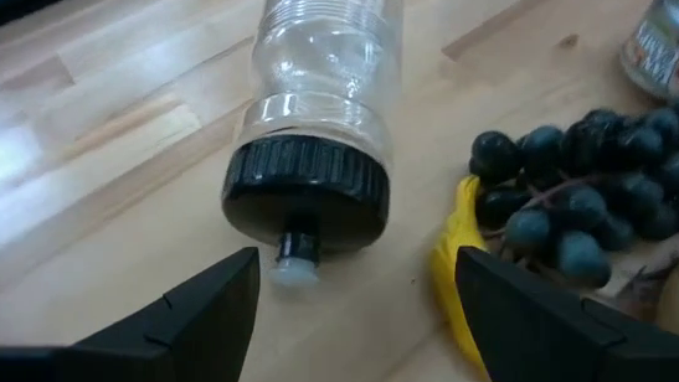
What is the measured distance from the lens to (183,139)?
8.92 inches

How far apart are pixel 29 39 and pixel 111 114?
11.2 centimetres

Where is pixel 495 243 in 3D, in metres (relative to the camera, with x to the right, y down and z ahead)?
(0.070, 0.024, 0.182)

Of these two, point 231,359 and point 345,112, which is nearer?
point 231,359

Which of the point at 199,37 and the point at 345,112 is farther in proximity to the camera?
the point at 199,37

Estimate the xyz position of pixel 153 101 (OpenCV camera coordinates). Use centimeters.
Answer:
(-11.5, -5.5, 24.2)

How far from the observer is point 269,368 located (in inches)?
6.49

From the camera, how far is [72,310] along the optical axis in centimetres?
17.8

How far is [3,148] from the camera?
22.8 cm

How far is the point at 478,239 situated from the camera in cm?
16.7

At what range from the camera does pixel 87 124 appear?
235 millimetres

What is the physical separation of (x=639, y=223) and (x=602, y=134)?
4.0 cm

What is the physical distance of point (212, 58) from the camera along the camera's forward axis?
10.22 inches

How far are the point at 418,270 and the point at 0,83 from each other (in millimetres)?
291

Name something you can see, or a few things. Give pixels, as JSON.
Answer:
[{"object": "clear bottle", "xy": [322, 101]}]

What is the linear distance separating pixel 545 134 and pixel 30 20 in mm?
354

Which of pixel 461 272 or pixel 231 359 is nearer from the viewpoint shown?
pixel 231 359

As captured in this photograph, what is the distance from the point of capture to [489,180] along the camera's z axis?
189mm
